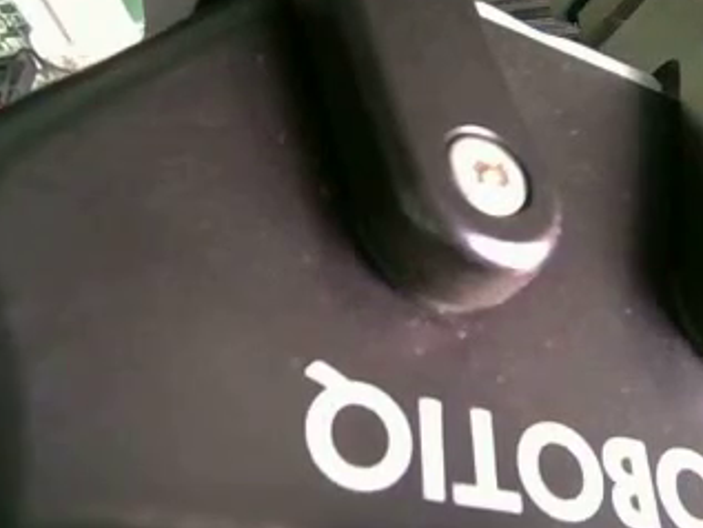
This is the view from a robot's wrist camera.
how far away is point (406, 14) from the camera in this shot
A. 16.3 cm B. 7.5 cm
B. 7.5 cm
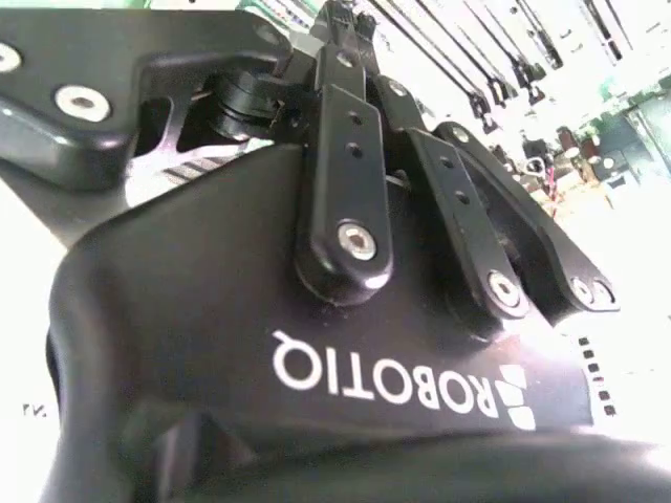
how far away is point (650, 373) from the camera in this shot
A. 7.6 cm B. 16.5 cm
B. 16.5 cm
